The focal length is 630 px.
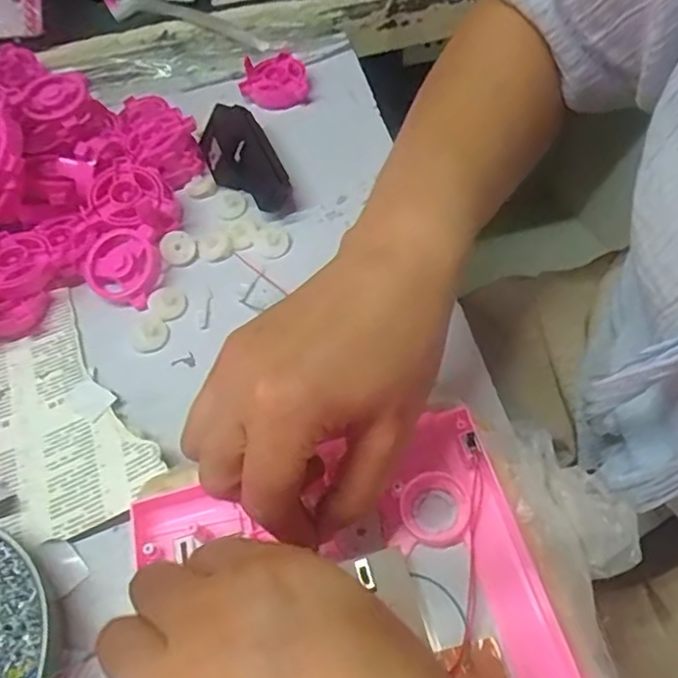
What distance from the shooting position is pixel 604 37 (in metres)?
0.295

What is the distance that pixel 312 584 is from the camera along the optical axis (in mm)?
195

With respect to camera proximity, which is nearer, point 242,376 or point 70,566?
point 242,376

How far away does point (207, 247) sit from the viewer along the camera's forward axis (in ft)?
1.391

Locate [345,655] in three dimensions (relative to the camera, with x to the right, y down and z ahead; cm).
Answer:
(0.2, 9.1, 18.2)

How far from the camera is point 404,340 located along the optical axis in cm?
23.2

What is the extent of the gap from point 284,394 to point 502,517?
120 millimetres

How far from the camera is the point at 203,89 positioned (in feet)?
1.713

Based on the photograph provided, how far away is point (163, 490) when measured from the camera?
290 millimetres

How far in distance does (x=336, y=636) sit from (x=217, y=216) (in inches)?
12.71

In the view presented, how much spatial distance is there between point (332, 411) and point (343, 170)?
283 millimetres

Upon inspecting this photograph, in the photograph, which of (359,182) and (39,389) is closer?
(39,389)

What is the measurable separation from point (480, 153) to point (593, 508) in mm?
166

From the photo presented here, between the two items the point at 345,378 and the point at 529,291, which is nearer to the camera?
the point at 345,378

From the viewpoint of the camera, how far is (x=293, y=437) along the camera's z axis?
0.215 metres

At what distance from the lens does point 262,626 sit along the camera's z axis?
186 millimetres

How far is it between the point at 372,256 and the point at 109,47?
419mm

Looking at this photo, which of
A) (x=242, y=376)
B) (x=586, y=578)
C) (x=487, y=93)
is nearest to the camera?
(x=242, y=376)

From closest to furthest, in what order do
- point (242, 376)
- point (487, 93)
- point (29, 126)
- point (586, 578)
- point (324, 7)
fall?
point (242, 376) < point (586, 578) < point (487, 93) < point (29, 126) < point (324, 7)

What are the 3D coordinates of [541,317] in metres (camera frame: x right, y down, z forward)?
(0.145, -0.015, 0.452)

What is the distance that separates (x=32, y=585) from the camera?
0.304m

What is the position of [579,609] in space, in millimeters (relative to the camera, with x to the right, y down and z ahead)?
(96, 109, 253)

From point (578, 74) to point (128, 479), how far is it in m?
0.315
